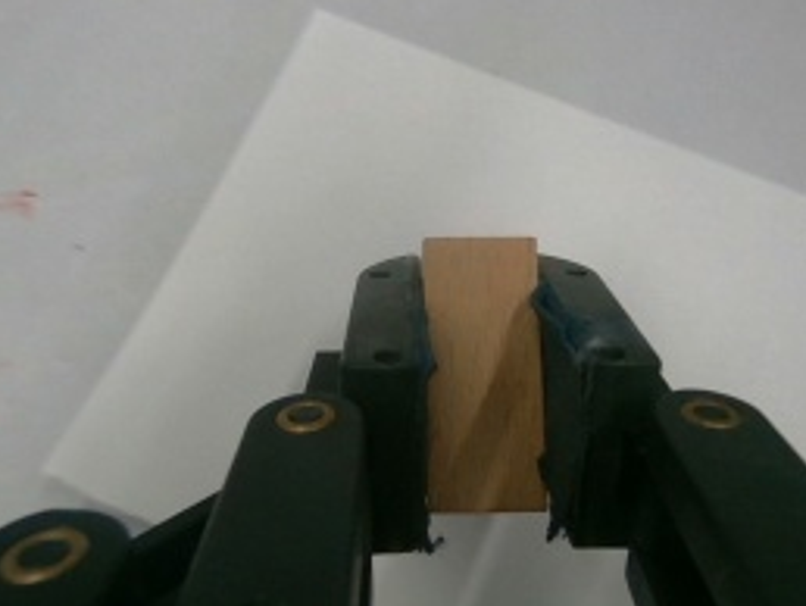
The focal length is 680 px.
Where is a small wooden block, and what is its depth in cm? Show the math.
Pixel: (479, 273)
Endpoints: (480, 237), (487, 509)
Span in pixels = √((487 − 480)² + (509 − 237)²) = 272 px
Physical span ≈ 3.9 cm
Distance from the camera = focal length × physical span ÷ span in pixels = 680 × 3.9 ÷ 272 = 9.8 cm
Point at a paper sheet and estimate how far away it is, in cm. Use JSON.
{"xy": [804, 310], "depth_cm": 12.5}
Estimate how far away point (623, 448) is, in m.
0.083
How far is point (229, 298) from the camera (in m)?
0.127
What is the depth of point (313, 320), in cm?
12.6
